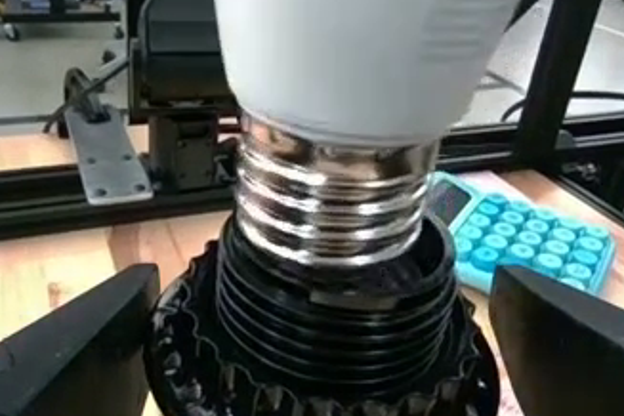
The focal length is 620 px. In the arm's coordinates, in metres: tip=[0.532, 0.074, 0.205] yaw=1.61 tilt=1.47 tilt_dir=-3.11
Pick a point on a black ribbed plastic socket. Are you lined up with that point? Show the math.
Black ribbed plastic socket: at (321, 350)
Going straight down, the gripper lands: below the picture
Gap right in the picture ≈ -0.004 m
Gap up in the picture ≈ -0.029 m (measured parallel to the ground, though from here the point appears above the landing spot)
Picture right, in the arm's axes = (cos(yaw), sin(yaw)) = (cos(1.61), sin(1.61)) = (-0.039, 0.999)
Picture up, in the arm's axes = (-sin(yaw), cos(yaw)) = (-0.999, -0.039)
Move = gap right · picture right + gap up · picture up = -0.004 · (-0.039, 0.999) + (-0.029) · (-0.999, -0.039) = (0.029, -0.003) m
Goal = tip + move = (0.532, 0.074) + (0.029, -0.003) = (0.561, 0.071) m
Distance to move = √(0.029² + (-0.003)²) = 0.029 m
Lined up (within 0.02 m)? 0.029 ≥ 0.02, so no
